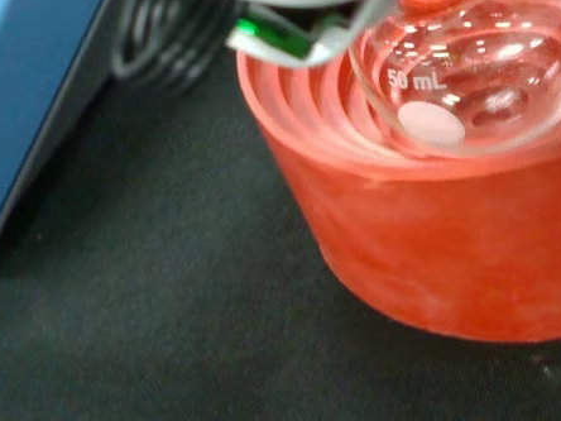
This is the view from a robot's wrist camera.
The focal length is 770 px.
The distance of point column 216, row 213 from the stand at column 526, row 242 is about 91 millimetres.
In camera coordinates, point column 493, row 405 has a depth of 140 millimetres.
The picture puts the flask at column 488, row 65 at a depth of 136 millimetres.
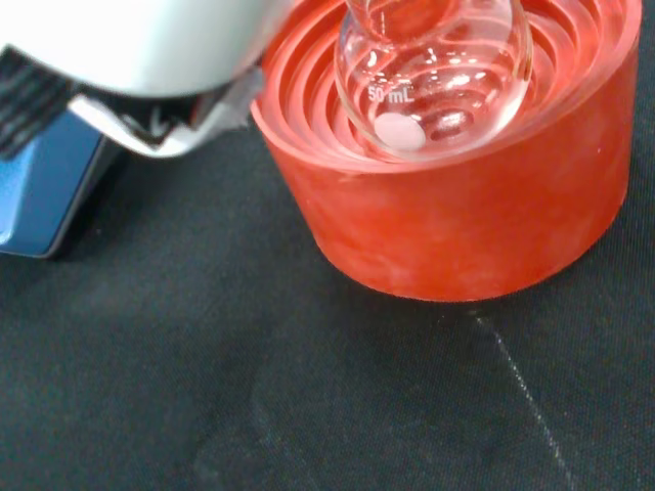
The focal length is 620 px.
The distance of point column 181, row 373 from point column 482, row 382 is about 80 millimetres.
In camera coordinates, point column 540, row 226 has a depth of 143 millimetres.
The picture puts point column 482, row 382 at a depth of 144 millimetres.
